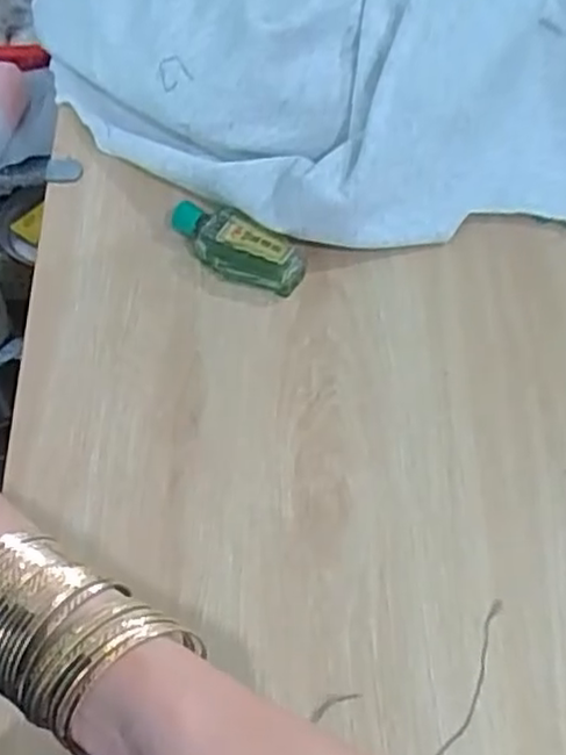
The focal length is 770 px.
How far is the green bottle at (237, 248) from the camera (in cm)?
46.6
